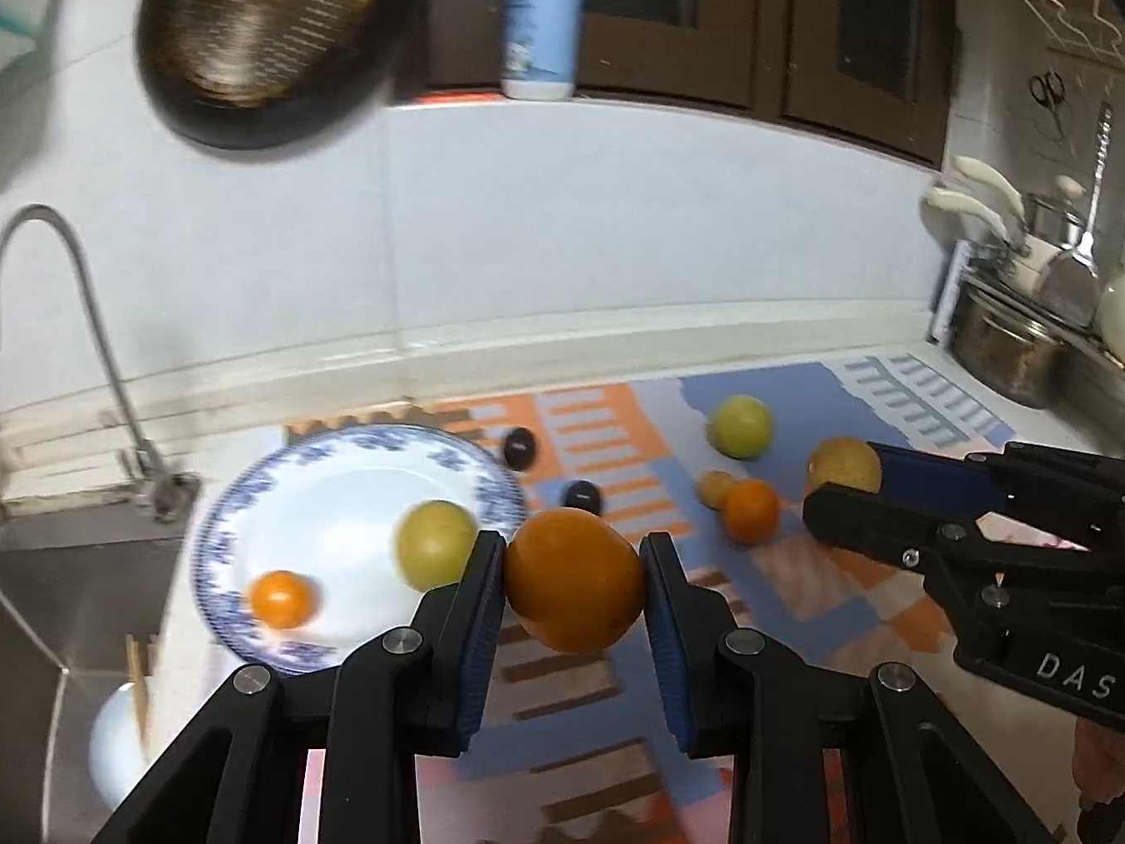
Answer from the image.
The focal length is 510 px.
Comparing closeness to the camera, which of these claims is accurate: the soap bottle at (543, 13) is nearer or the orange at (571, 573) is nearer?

The orange is nearer.

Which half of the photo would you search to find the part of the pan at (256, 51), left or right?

Left.

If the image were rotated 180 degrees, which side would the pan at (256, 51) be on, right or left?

Right.

